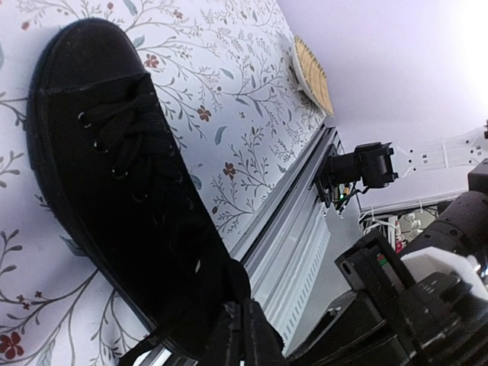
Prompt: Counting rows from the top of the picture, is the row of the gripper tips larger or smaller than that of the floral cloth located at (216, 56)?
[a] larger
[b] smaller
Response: [a]

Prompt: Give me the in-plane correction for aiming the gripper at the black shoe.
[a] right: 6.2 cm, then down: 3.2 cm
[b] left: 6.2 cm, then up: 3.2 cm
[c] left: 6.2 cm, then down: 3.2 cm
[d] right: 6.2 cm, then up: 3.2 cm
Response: [b]

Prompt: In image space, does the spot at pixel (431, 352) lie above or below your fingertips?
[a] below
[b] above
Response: [a]

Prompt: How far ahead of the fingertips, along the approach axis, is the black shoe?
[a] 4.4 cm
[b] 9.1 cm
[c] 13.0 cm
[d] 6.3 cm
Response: [a]

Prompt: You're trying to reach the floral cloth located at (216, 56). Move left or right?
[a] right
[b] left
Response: [b]

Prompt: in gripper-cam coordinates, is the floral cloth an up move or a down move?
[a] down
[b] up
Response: [b]

